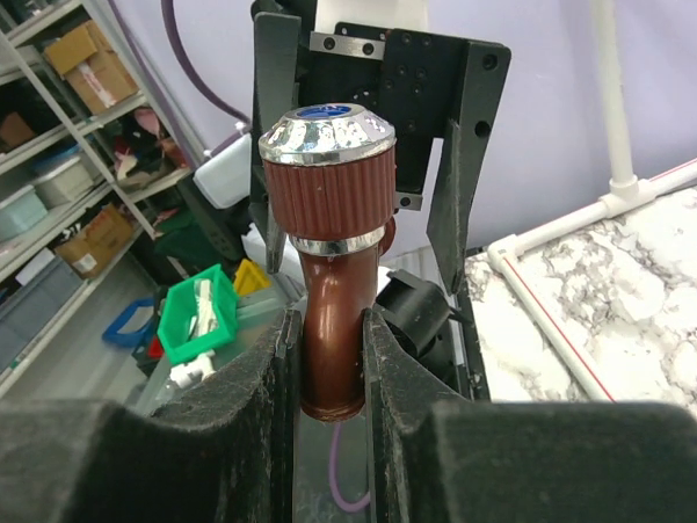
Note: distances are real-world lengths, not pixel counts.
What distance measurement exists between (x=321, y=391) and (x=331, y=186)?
5.7 centimetres

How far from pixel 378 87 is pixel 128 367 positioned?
8.633 feet

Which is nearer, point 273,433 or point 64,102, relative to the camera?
point 273,433

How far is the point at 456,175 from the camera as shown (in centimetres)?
20.9

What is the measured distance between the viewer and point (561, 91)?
0.627m

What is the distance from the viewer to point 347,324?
0.431ft

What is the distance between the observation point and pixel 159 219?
2.489 meters

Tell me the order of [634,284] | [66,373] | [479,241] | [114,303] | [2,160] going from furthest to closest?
[114,303] > [66,373] > [2,160] > [479,241] > [634,284]

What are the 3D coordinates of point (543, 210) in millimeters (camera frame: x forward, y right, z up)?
(732, 316, 83)

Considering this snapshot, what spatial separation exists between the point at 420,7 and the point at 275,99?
0.088 meters

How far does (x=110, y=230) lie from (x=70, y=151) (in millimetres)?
448

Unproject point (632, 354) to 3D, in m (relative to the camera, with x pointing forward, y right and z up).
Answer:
(0.470, 0.298, -0.097)

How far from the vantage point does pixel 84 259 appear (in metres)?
2.134

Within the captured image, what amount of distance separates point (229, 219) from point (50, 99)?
2072 millimetres

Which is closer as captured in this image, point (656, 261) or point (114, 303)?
point (656, 261)

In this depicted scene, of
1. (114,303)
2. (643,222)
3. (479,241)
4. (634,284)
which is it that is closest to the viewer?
(634,284)

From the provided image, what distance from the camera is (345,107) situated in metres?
0.127

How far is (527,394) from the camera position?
48.8 centimetres

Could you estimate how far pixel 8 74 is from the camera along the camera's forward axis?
203.1 cm

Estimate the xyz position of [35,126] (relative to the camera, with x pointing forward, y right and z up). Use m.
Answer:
(2.313, -1.604, 0.689)

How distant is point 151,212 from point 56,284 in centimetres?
66.0

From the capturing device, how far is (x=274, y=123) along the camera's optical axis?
0.696 feet

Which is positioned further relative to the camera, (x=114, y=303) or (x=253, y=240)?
(x=114, y=303)
